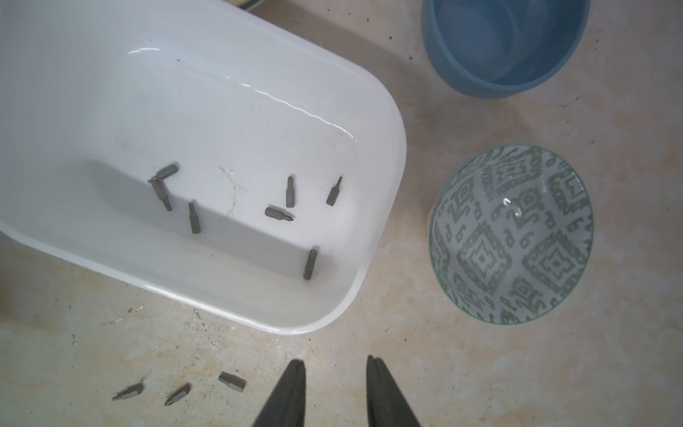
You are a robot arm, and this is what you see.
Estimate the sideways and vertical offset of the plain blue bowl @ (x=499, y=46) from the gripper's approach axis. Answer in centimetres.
Right 13.3 centimetres, up 12.3 centimetres.
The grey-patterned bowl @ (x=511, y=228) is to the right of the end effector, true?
Yep.
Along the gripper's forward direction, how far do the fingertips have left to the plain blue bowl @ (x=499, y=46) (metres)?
About 0.187 metres.
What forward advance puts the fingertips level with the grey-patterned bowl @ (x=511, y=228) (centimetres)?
About 12.4 centimetres.
